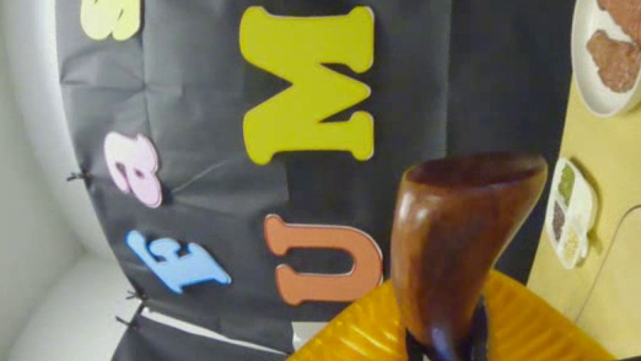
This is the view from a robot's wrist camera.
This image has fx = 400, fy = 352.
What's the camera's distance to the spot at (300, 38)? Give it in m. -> The camera sees the spot at (300, 38) at a depth of 0.800 metres.
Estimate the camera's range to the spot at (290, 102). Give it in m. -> Along the camera's viewing axis, the spot at (290, 102) is 0.872 metres out.
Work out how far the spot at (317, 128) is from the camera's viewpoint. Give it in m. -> In camera coordinates, the spot at (317, 128) has a depth of 0.883 metres.
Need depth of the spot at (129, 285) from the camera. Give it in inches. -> The range from the camera to the spot at (129, 285) is 53.5 inches.
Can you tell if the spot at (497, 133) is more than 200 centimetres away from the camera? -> no
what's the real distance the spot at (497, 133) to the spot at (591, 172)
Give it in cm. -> The Euclidean distance from the spot at (497, 133) to the spot at (591, 172) measures 32.6 centimetres.
